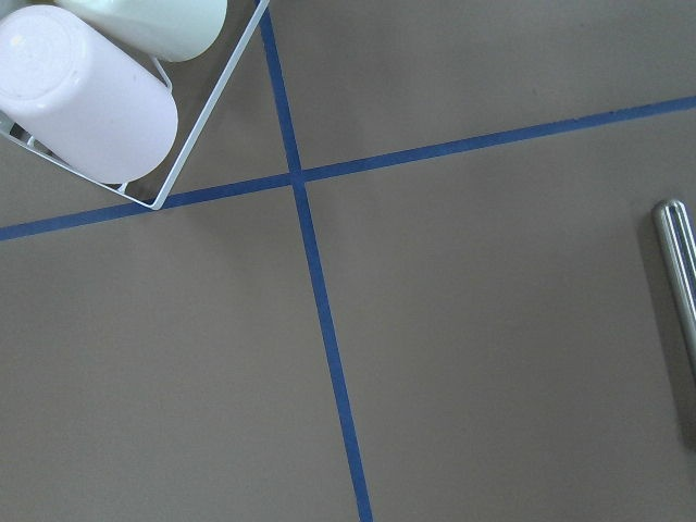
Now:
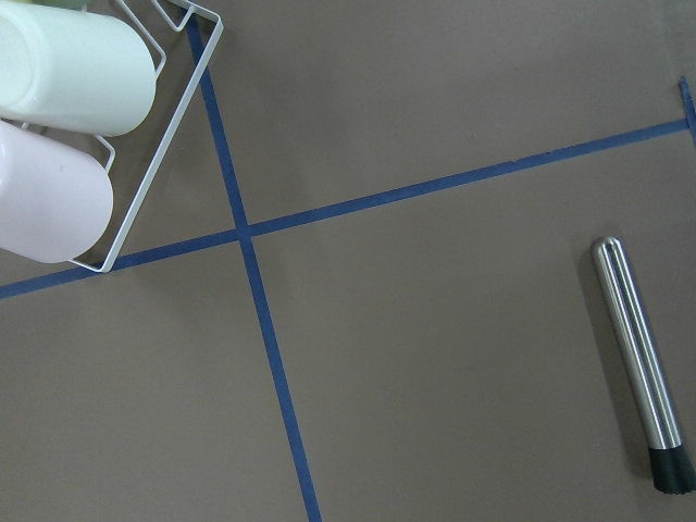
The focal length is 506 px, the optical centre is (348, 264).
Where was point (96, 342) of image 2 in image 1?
[143, 280]
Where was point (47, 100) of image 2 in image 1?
[126, 3]
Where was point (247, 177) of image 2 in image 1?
[303, 121]
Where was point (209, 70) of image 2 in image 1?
[269, 10]
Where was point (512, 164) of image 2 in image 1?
[575, 122]
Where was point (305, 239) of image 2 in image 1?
[359, 188]
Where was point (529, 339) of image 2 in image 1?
[583, 302]
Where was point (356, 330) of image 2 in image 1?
[407, 282]
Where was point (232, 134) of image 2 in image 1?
[289, 76]
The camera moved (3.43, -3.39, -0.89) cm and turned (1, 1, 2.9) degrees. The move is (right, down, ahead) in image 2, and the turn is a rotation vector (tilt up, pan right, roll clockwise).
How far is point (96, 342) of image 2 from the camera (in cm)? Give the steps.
In image 1: (143, 280)
Lens distortion: small
Without the rotation = (143, 280) rotated by (-1, -1, -2.9) degrees = (134, 300)
Shift in y = 300 - 342 = -42 px
Pixels from centre = 300 - 264 = 36 px
Depth = (focal length · move down - pixels from centre · move ahead) / shift = (506 · (-3.39) - 36 · (-0.89)) / (-42) = (-1715.34 - (-32.04)) / (-42) = -1683.3 / (-42) = 40.1 cm
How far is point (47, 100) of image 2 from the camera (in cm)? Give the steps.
In image 1: (126, 3)
Lens distortion: small
Without the rotation = (126, 3) rotated by (-1, -1, -2.9) degrees = (105, 24)
Shift in y = 24 - 100 = -76 px
Pixels from centre = 24 - 264 = -240 px
Depth = (focal length · move down - pixels from centre · move ahead) / shift = (506 · (-3.39) - (-240) · (-0.89)) / (-76) = (-1715.34 - 213.6) / (-76) = -1928.94 / (-76) = 25.4 cm
